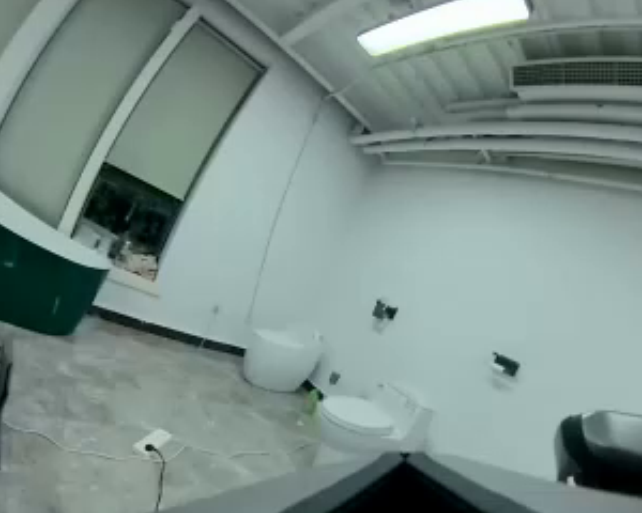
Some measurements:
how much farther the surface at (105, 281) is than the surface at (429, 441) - 0.6 m
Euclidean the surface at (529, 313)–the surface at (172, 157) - 3.0 m
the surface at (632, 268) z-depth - 1.4 m
